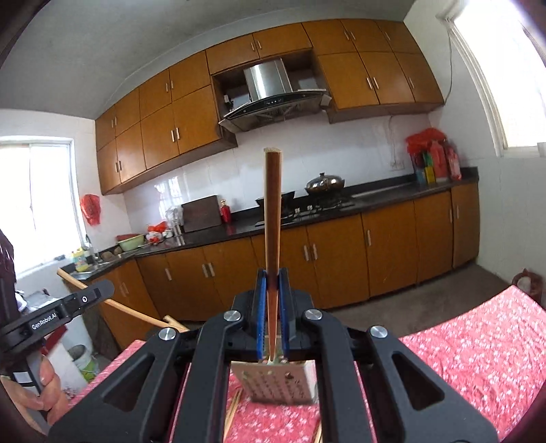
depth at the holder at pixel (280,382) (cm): 26.4
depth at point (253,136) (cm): 186.8
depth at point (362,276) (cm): 138.0
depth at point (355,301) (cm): 142.7
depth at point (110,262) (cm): 144.3
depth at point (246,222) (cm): 176.7
